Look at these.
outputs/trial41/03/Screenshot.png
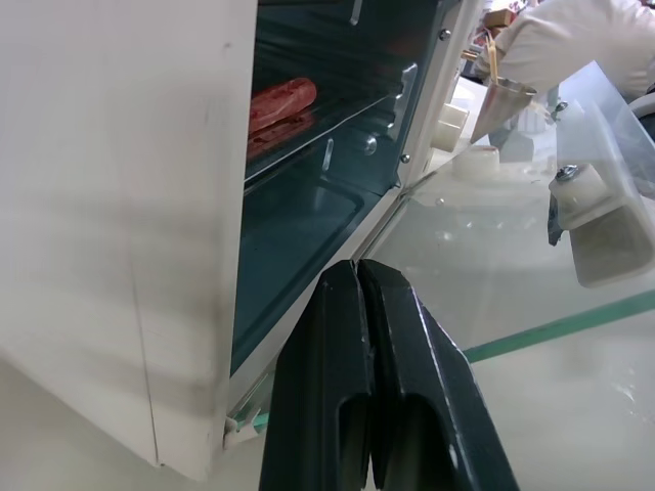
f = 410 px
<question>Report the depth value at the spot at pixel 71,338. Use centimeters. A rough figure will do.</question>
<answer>12 centimeters</answer>
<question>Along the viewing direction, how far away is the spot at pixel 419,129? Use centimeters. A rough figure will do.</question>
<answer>31 centimeters</answer>
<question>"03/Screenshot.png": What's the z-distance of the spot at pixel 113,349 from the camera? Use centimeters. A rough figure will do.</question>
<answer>12 centimeters</answer>
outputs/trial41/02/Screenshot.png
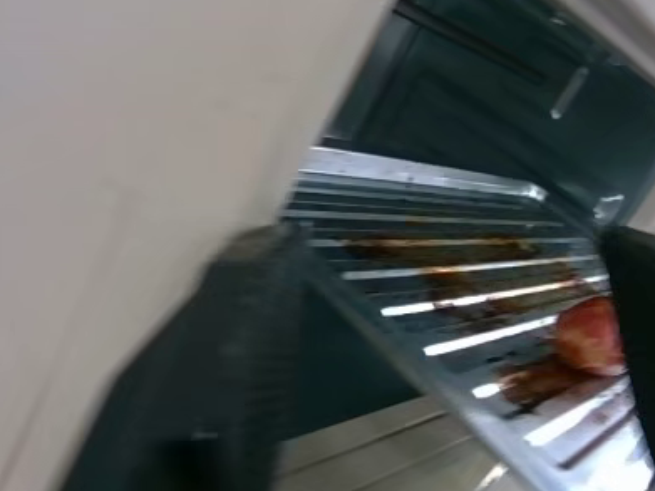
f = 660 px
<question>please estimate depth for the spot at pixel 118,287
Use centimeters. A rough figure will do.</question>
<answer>13 centimeters</answer>
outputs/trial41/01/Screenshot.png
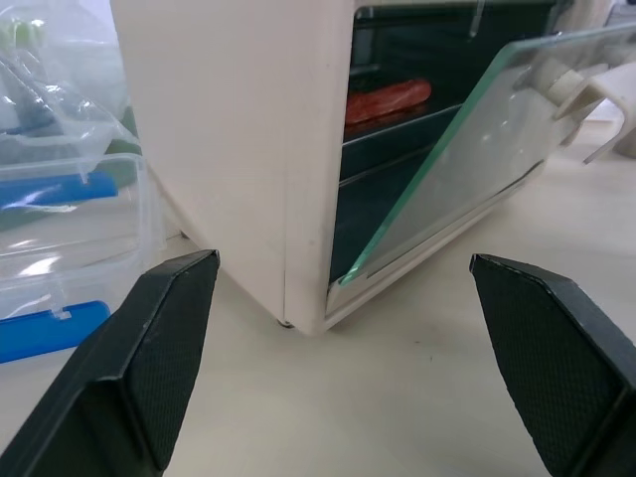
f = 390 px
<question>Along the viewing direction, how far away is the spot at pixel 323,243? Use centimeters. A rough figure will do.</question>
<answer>15 centimeters</answer>
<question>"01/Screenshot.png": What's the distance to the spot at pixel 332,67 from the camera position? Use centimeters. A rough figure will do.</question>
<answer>12 centimeters</answer>
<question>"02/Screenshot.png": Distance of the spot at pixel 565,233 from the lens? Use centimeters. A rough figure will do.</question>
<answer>37 centimeters</answer>
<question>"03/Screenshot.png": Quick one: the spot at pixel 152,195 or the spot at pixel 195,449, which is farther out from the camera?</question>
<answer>the spot at pixel 195,449</answer>
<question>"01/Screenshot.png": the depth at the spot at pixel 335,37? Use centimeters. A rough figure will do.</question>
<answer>11 centimeters</answer>
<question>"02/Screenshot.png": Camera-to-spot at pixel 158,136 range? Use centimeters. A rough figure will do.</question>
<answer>12 centimeters</answer>
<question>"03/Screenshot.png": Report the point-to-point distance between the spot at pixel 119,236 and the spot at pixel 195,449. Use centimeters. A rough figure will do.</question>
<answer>8 centimeters</answer>
